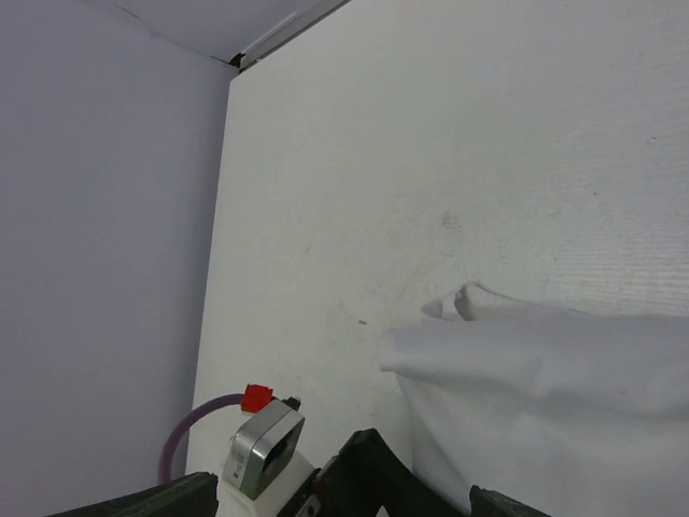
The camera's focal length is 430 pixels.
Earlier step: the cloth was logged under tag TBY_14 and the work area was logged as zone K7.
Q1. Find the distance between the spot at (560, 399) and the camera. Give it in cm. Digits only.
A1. 25.5

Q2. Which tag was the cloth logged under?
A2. TBY_14

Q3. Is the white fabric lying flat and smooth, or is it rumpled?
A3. Rumpled, with loose folds

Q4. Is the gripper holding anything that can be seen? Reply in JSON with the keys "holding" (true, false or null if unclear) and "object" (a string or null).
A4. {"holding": null, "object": null}

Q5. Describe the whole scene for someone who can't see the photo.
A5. A pale, slightly marked surface fills most of the view, with a plain greyish-lilac area along the left side. A piece of white fabric lies loosely folded at the lower right. Along the bottom are dark gripper parts and a small silver device with a purple cable and a bit of red at its connection.

